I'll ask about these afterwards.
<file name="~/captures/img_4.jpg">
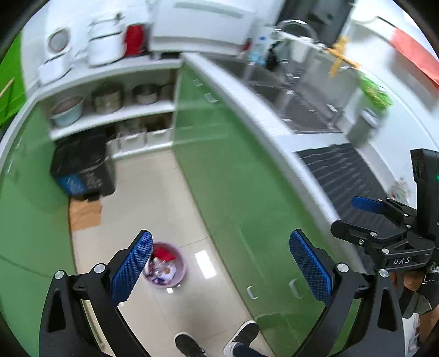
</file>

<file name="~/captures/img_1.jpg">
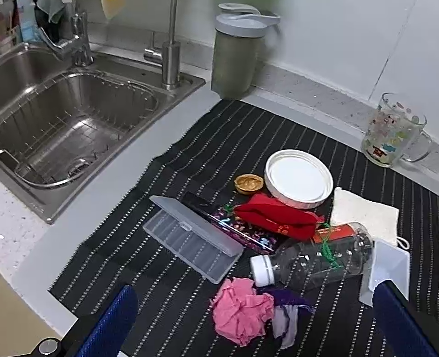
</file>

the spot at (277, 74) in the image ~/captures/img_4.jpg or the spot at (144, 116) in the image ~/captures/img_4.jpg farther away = The spot at (144, 116) in the image ~/captures/img_4.jpg.
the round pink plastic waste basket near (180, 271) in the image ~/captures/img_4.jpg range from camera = 690 mm.
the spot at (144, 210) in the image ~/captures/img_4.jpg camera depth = 1030 mm.
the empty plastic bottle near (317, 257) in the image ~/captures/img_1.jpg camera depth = 251 mm.
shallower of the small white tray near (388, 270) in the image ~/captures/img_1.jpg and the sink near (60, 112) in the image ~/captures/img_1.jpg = The small white tray.
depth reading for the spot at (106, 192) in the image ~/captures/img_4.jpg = 983 mm.
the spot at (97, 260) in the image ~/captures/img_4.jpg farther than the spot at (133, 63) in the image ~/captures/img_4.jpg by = 106 mm.
